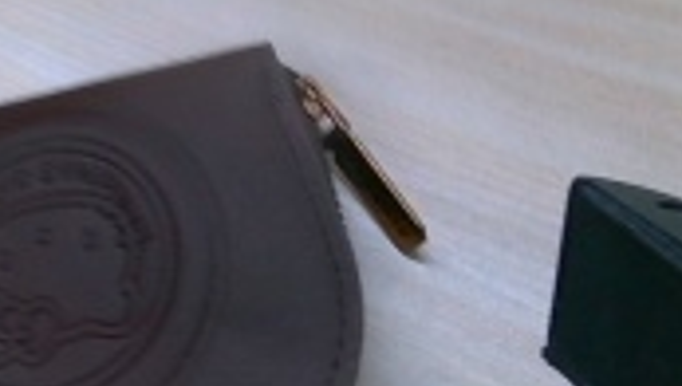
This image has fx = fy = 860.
### distance the surface at (680, 5) and the surface at (313, 324)
Approx. 10.0 centimeters

### Range to the surface at (372, 116)?
Approx. 18.0 centimeters

### What is the true 3D distance from the surface at (616, 29) to the surface at (494, 112)?
Approx. 2.9 centimeters

